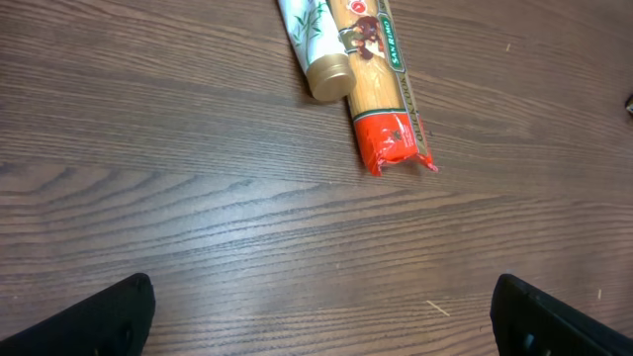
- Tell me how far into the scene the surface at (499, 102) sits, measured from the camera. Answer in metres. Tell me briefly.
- The camera sees the surface at (499, 102) at a depth of 0.472 m.
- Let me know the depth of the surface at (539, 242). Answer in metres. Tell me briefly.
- The estimated depth of the surface at (539, 242) from the camera is 0.430 m.
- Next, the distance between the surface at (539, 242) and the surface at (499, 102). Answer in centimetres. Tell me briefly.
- The Euclidean distance from the surface at (539, 242) to the surface at (499, 102) measures 20.6 cm.
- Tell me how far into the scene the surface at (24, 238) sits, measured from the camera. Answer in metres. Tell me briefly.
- Seen from the camera, the surface at (24, 238) lies at a depth of 0.227 m.
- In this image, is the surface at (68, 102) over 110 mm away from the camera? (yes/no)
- yes
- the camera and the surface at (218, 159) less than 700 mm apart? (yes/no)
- yes
